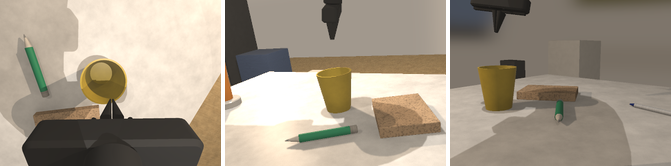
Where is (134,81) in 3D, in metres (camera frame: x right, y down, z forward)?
(0.065, -0.005, 0.364)

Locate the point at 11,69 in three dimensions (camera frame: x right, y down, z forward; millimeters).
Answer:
(-233, -32, 319)

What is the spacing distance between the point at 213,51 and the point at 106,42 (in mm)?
296

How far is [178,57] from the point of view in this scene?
1.191 ft

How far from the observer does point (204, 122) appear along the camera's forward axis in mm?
1476

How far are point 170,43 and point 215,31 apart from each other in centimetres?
12.7

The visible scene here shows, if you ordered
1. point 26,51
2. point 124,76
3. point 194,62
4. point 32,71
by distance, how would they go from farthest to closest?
point 194,62
point 32,71
point 26,51
point 124,76

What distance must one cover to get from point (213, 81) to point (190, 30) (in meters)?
0.166

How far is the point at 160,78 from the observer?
371 millimetres

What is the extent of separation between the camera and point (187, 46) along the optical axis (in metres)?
0.359

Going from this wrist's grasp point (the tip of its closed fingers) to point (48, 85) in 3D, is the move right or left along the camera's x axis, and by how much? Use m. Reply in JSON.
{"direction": "left", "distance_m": 0.158}

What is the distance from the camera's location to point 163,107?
395 millimetres

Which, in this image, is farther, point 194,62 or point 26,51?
point 194,62

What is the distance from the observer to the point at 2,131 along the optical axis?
13.90 inches

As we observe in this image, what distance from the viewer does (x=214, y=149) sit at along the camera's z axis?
5.218 ft

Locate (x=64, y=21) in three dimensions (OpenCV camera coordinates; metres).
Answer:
(-0.104, -0.140, 0.308)

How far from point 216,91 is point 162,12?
57.84 inches

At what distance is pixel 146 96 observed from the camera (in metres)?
0.380

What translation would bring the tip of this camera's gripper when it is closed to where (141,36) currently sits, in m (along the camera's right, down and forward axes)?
(0.076, -0.140, 0.159)

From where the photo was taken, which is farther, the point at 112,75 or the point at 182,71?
the point at 182,71

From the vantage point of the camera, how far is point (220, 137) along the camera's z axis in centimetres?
155.6

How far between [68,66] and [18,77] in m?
0.121

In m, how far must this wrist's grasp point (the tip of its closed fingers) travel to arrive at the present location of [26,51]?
0.241

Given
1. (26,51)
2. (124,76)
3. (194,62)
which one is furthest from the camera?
(194,62)

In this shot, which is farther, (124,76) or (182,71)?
(182,71)

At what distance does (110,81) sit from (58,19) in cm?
18.5
